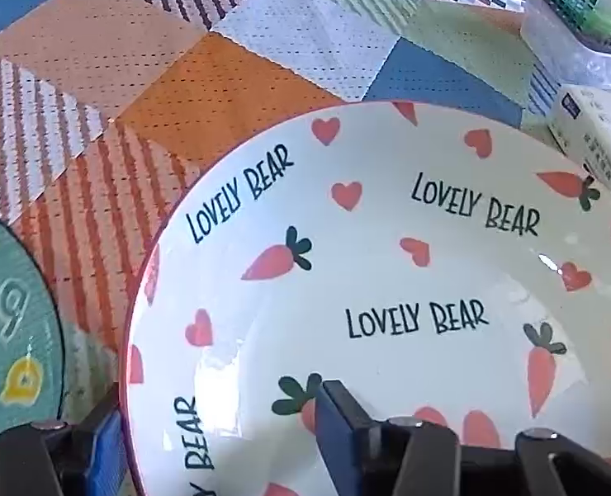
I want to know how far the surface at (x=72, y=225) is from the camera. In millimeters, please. 302 millimeters.
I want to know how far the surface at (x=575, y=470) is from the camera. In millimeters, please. 86 millimeters.
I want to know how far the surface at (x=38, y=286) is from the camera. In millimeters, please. 243 millimeters.
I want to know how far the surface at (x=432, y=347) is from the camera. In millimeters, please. 181 millimeters.
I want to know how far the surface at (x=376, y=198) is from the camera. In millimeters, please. 194 millimeters.
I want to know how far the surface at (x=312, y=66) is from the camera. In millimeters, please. 436 millimeters.
